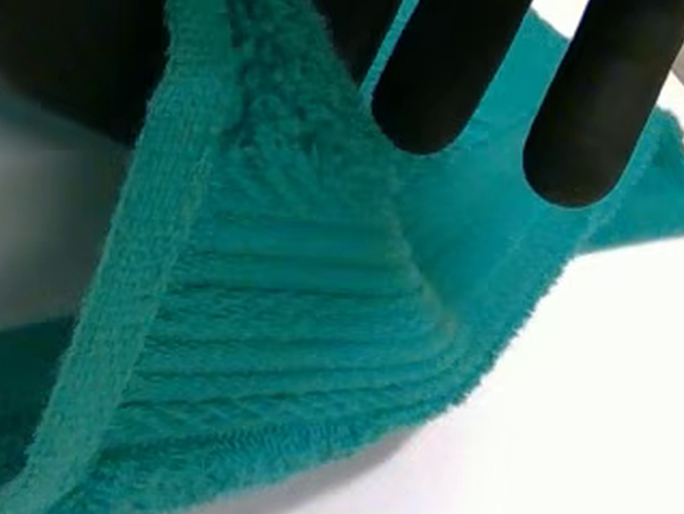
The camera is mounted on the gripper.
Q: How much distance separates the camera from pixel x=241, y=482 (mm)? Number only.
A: 161
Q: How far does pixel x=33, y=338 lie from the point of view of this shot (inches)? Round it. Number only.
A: 6
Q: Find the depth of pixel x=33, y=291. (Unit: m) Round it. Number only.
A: 0.16
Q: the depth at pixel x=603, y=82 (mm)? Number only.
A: 120
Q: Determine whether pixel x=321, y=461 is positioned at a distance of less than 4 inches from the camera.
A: No.
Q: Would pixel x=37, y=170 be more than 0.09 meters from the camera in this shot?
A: Yes.
